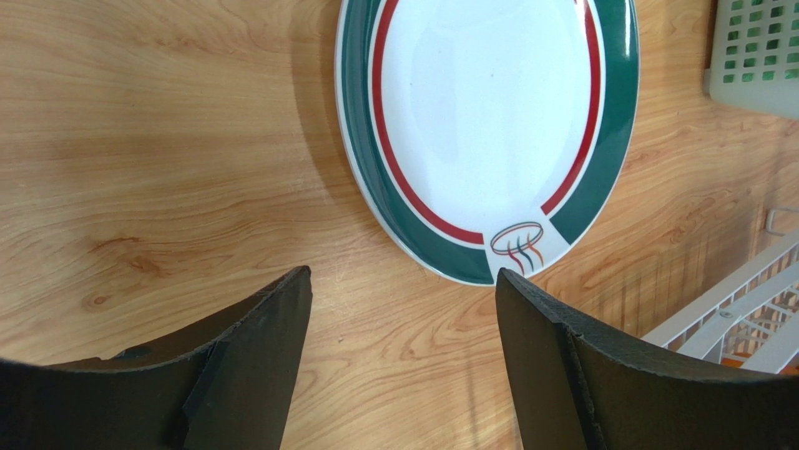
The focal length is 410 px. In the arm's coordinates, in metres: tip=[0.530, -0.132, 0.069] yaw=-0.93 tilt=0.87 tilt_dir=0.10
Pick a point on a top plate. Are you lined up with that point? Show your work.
Top plate: at (487, 86)
Going straight down, the gripper lands at: (346, 253)
Gap right in the image: about 0.072 m
Gap up in the image: about 0.081 m
Image right, in the arm's axes = (cos(yaw), sin(yaw)) = (cos(-0.93), sin(-0.93)) = (0.598, -0.802)
Image up, in the arm's axes = (-sin(yaw), cos(yaw)) = (0.802, 0.598)
Move = gap right * image right + gap up * image up = 0.072 * (0.598, -0.802) + 0.081 * (0.802, 0.598) = (0.108, -0.009) m
New position = tip + move = (0.530, -0.132) + (0.108, -0.009) = (0.638, -0.141) m
Distance to move = sqrt(0.108^2 + (-0.009)^2) = 0.108 m
Lined up (within 0.02 m)? 0.108 >= 0.02, so no
